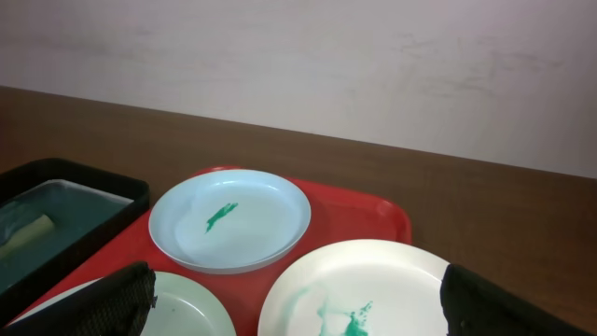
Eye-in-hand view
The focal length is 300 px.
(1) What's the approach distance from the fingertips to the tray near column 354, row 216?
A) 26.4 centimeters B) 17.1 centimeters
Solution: A) 26.4 centimeters
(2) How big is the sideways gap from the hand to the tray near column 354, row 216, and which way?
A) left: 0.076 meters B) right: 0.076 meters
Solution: B) right: 0.076 meters
